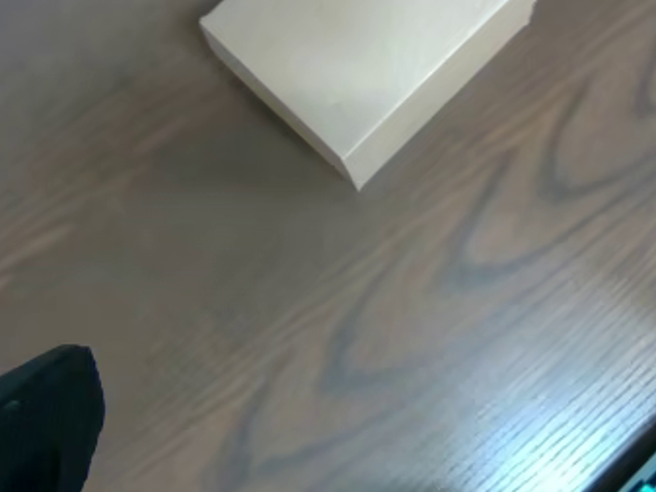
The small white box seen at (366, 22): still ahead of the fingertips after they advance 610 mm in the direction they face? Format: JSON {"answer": false}
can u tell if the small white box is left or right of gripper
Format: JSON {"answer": "left"}
